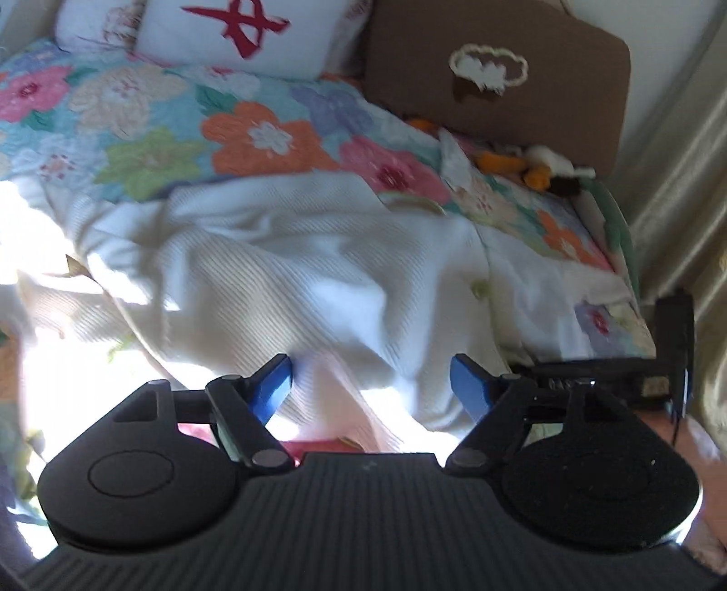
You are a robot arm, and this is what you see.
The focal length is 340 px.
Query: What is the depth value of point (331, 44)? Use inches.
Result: ~19 inches
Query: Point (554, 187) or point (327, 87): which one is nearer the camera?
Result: point (327, 87)
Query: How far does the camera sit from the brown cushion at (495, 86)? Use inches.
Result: ~20 inches
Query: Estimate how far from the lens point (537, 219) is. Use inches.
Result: ~23 inches
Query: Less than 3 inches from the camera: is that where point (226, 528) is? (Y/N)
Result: Y
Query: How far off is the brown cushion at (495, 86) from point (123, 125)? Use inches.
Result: ~23 inches
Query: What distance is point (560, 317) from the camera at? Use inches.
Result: ~13 inches
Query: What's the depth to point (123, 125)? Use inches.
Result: ~12 inches
